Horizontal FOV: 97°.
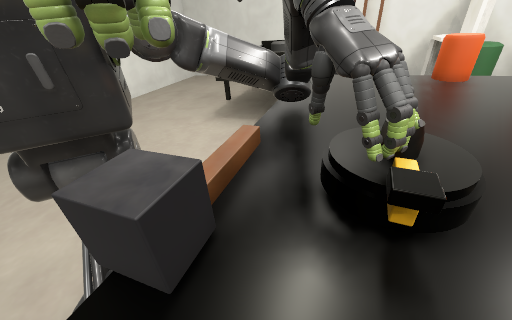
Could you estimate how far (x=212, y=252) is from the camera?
0.235 meters

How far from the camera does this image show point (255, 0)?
449.9cm

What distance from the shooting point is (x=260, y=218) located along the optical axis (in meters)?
0.271

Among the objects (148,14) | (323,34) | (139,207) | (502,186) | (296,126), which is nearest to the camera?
(148,14)

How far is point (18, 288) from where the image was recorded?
1126 millimetres

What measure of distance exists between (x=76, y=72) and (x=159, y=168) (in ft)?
1.007

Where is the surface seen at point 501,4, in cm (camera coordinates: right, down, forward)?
(364.0, -230.6, 337.3)

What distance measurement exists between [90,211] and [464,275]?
311 mm

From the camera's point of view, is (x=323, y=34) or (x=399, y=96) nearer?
(x=399, y=96)

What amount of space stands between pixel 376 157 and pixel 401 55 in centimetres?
11.2

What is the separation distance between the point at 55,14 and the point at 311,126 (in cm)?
45.7

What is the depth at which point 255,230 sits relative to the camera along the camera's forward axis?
256 millimetres

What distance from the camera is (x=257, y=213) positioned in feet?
0.914

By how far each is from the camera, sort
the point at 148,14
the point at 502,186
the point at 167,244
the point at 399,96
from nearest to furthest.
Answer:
1. the point at 148,14
2. the point at 167,244
3. the point at 399,96
4. the point at 502,186

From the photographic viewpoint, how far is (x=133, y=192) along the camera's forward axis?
173 millimetres

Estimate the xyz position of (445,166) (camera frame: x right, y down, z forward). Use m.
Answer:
(0.213, 0.007, 0.256)

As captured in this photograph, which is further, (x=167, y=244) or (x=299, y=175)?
(x=299, y=175)

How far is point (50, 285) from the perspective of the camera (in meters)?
1.129

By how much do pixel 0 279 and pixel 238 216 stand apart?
167.2 cm

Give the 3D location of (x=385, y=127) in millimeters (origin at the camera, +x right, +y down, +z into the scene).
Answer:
(156, -39, 274)

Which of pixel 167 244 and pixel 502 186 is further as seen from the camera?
pixel 502 186

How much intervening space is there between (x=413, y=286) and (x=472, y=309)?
39 millimetres

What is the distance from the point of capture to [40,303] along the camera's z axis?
1.055 m
